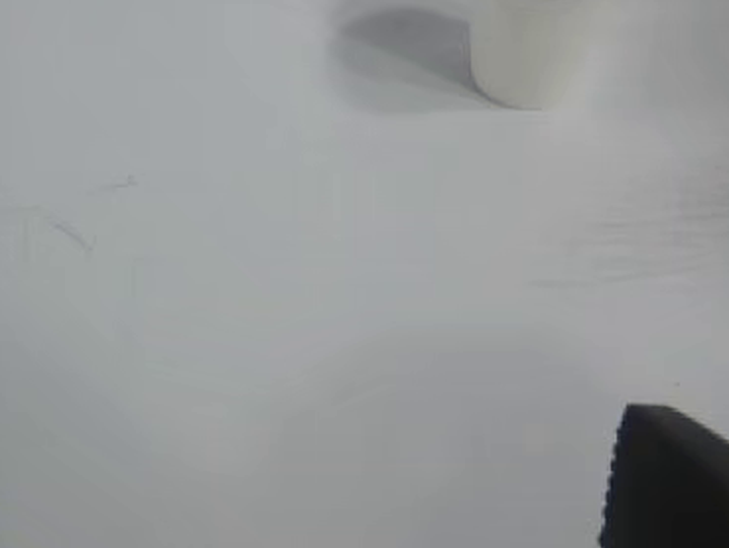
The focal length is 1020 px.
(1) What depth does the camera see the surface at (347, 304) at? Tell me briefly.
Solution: It's about 425 millimetres away.
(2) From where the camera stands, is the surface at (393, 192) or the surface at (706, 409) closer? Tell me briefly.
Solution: It's the surface at (706, 409).
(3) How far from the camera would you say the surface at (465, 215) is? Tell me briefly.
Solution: I'd estimate 452 millimetres.
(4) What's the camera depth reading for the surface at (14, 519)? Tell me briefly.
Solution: About 373 millimetres.
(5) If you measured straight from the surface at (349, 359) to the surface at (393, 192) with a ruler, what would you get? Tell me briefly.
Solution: approx 89 millimetres
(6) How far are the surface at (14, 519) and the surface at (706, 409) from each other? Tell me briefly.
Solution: Just about 262 millimetres.
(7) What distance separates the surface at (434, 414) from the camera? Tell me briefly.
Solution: The depth is 396 millimetres.
